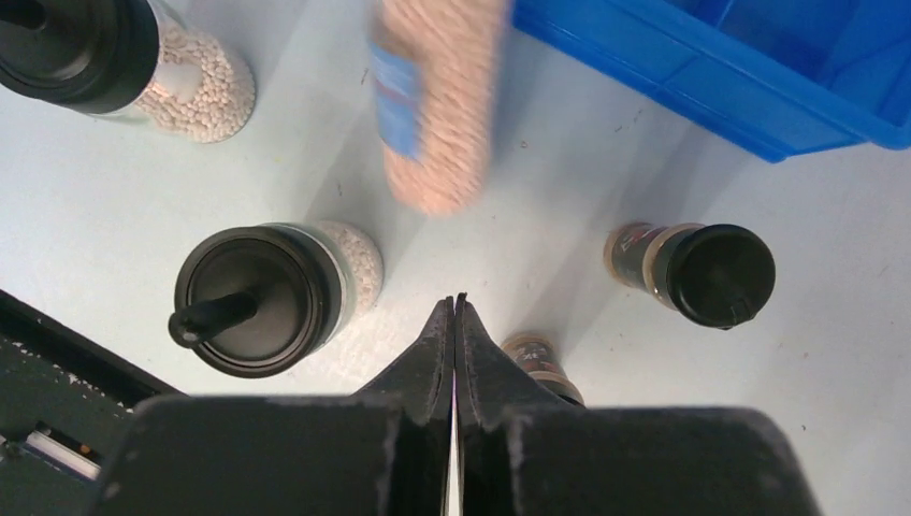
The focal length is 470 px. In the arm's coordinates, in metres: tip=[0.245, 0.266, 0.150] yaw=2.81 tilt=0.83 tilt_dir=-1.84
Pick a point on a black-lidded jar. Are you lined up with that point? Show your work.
Black-lidded jar: pixel (704, 266)
Where the gripper would land if it went straight down: (471, 270)
Offset right in the image ≈ 0.094 m
Offset up in the image ≈ 0.012 m
Image right, in the arm's axes = (cos(yaw), sin(yaw)) = (cos(2.81), sin(2.81)) = (-0.946, 0.326)
Image up, in the arm's axes = (-sin(yaw), cos(yaw)) = (-0.326, -0.946)
Move = offset right * image right + offset up * image up = 0.094 * (-0.946, 0.326) + 0.012 * (-0.326, -0.946) = (-0.093, 0.019) m
Target = tip + move = (0.245, 0.266) + (-0.093, 0.019) = (0.152, 0.285) m
Distance to move = sqrt((-0.093)^2 + 0.019^2) = 0.095 m
Lined up (within 0.02 m)? 0.095 >= 0.02, so no
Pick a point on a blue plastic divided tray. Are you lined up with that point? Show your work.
Blue plastic divided tray: pixel (782, 70)
Where the gripper would land if it went straight down: (471, 270)
Offset right in the image ≈ 0.132 m
Offset up in the image ≈ 0.091 m
Image right, in the arm's axes = (cos(yaw), sin(yaw)) = (cos(2.81), sin(2.81)) = (-0.946, 0.326)
Image up, in the arm's axes = (-sin(yaw), cos(yaw)) = (-0.326, -0.946)
Move = offset right * image right + offset up * image up = 0.132 * (-0.946, 0.326) + 0.091 * (-0.326, -0.946) = (-0.155, -0.043) m
Target = tip + move = (0.245, 0.266) + (-0.155, -0.043) = (0.090, 0.223) m
Distance to move = sqrt((-0.155)^2 + (-0.043)^2) = 0.161 m
Lined up (within 0.02 m)? 0.161 >= 0.02, so no
